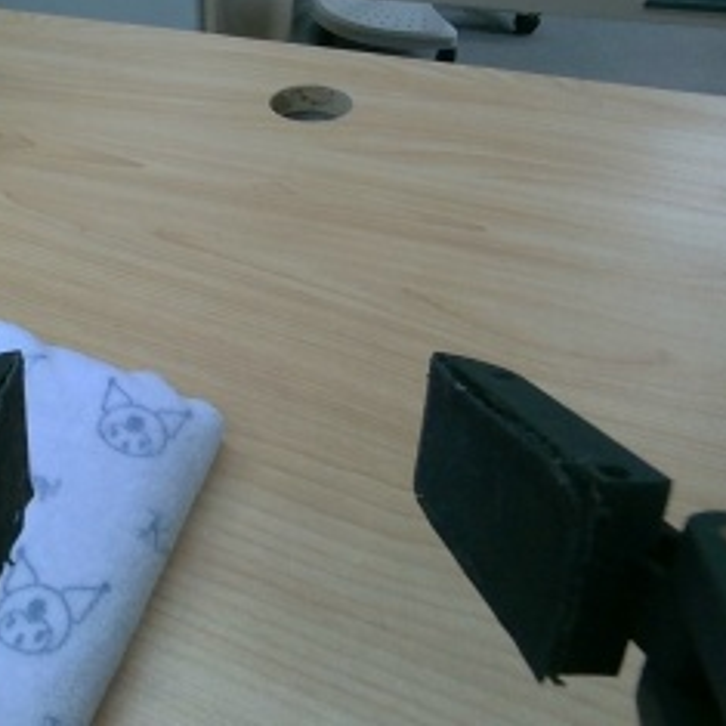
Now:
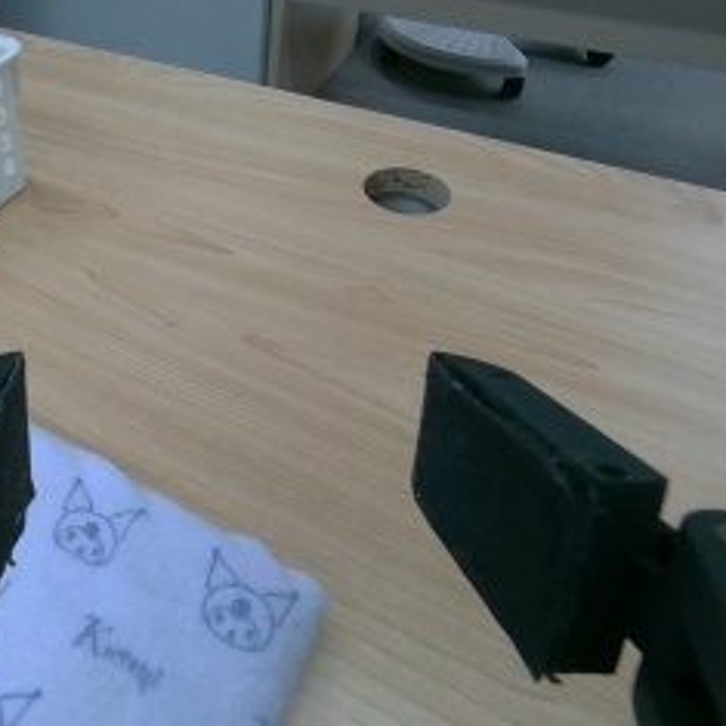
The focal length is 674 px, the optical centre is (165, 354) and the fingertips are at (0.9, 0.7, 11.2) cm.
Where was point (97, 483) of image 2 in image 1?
[1, 337]
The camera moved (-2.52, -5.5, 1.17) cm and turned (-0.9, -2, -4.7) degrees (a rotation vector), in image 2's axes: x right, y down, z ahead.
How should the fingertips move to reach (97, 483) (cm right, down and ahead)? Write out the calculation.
In image 1: (1, 337)
Lens distortion: small
With the camera's turn undone = (1, 337) rotated by (0.9, 2, 4.7) degrees = (28, 314)
Shift in y = 314 - 483 = -169 px
Pixels from centre = 314 - 354 = -40 px
Depth = (focal length · move down - pixels from centre · move ahead) / shift = (674 · (-5.5) - (-40) · 1.17) / (-169) = (-3707 - (-46.8)) / (-169) = -3660.2 / (-169) = 21.7 cm
Right of the camera = (x - centre x) · depth / focal length = (97 - 165) · 21.7 / 674 = -2.2 cm
Down from the camera = (y - centre y) · depth / focal length = (483 - 354) · 21.7 / 674 = 4.2 cm
Offset = (right, down, depth) - fingertips = (-2.2, 4.2, 21.7) - (0.9, 0.7, 11.2) = (-3.1, 3.5, 10.5) cm
Between the fingers? no
